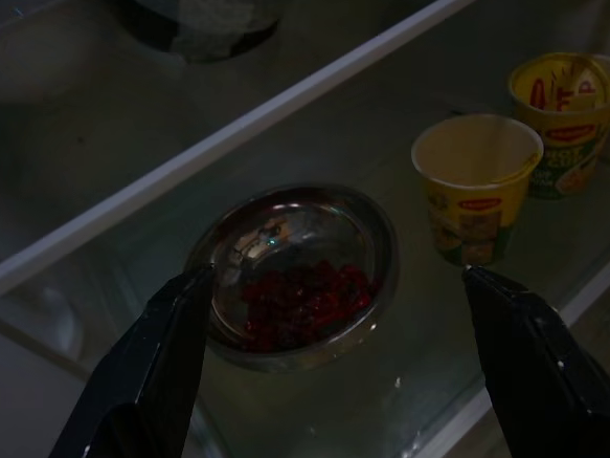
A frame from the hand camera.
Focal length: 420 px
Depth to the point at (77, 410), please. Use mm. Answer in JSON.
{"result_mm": 64}

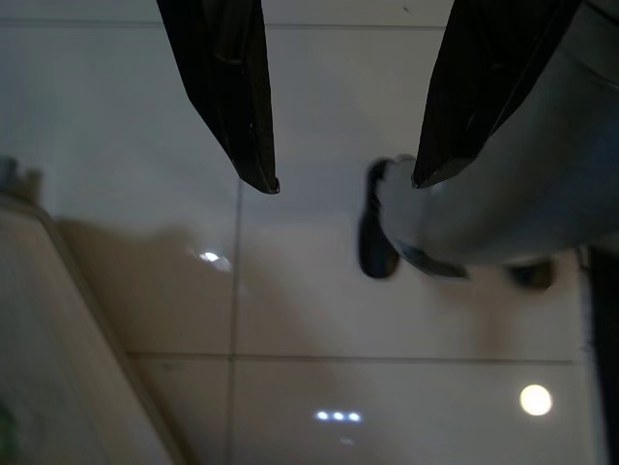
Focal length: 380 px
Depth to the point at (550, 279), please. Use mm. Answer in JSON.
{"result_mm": 587}

